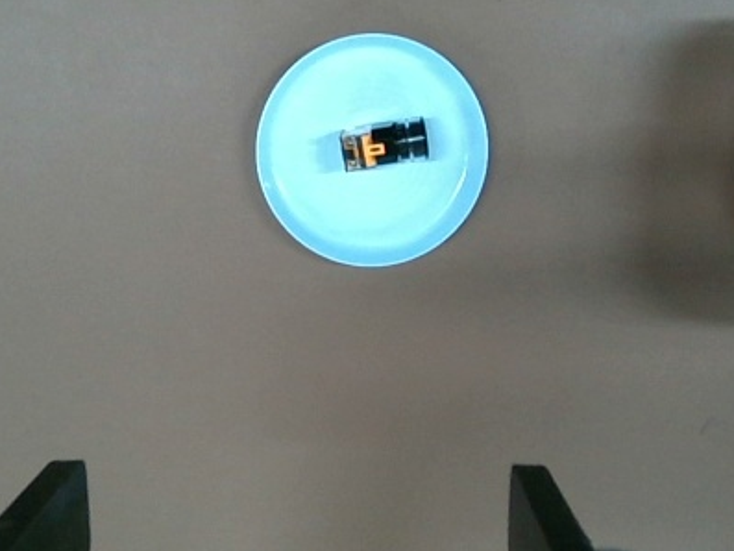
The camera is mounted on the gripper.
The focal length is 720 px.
1. What depth would a depth sensor at the camera report for pixel (x=30, y=191)?
1: 333 mm
2: 579 mm
2: 579 mm
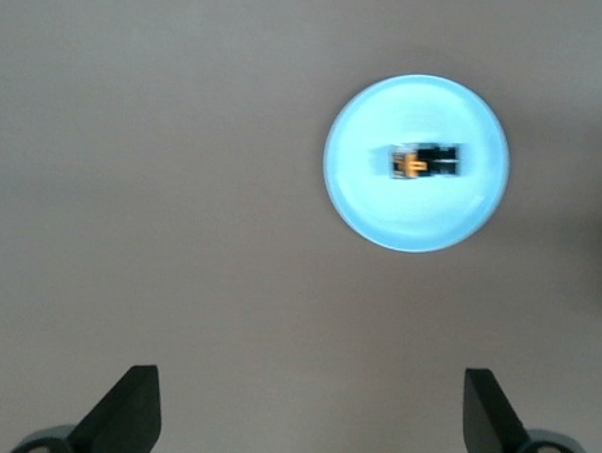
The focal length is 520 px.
2. What depth would a depth sensor at the camera report for pixel (x=343, y=430)?
1: 151 mm
2: 654 mm
3: 314 mm
2: 654 mm
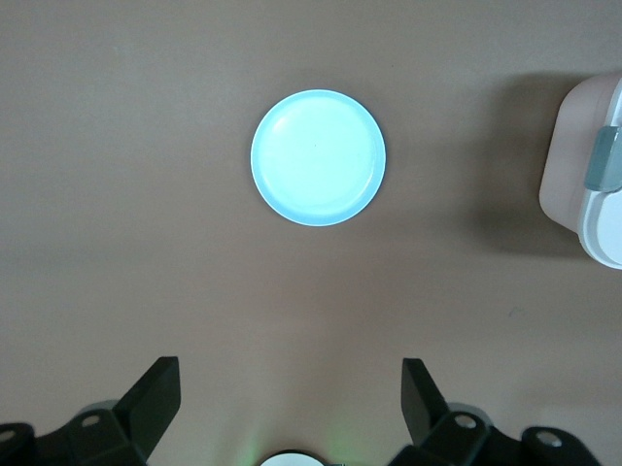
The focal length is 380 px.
3. What depth would a depth sensor at the camera report for pixel (x=184, y=55)?
1: 271 mm
2: 501 mm
2: 501 mm
